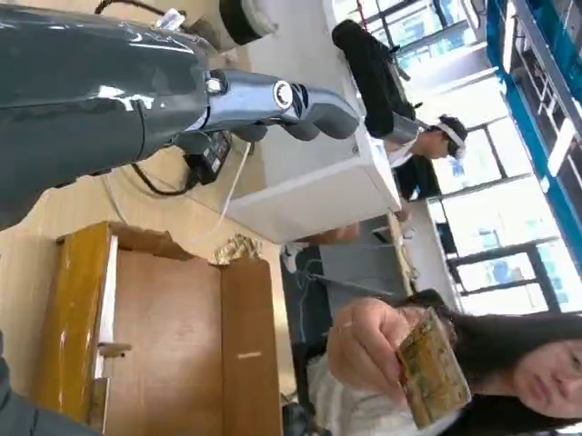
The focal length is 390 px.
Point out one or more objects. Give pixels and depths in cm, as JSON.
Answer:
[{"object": "box", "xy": [169, 335], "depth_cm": 36.6}]

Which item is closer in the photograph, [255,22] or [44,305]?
[44,305]

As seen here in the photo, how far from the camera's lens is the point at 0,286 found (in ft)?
0.920

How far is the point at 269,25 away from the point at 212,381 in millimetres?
557

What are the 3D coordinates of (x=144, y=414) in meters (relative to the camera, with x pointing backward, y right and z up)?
(-0.322, -0.126, -0.169)

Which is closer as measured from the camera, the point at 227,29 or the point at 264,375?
the point at 264,375

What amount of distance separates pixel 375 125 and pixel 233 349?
1.212 feet

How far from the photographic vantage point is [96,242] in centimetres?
31.1

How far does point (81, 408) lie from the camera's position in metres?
0.250

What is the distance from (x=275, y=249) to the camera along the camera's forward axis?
774 mm

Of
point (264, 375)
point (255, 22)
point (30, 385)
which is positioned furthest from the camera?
point (255, 22)

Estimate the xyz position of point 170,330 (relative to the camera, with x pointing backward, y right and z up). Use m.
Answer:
(-0.368, -0.117, -0.109)

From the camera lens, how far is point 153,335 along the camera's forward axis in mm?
353

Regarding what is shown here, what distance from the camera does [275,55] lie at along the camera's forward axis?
93.1cm

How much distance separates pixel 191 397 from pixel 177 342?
53mm

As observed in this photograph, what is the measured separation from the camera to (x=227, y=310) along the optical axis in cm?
41.7

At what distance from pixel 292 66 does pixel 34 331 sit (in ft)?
2.543

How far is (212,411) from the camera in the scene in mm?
376
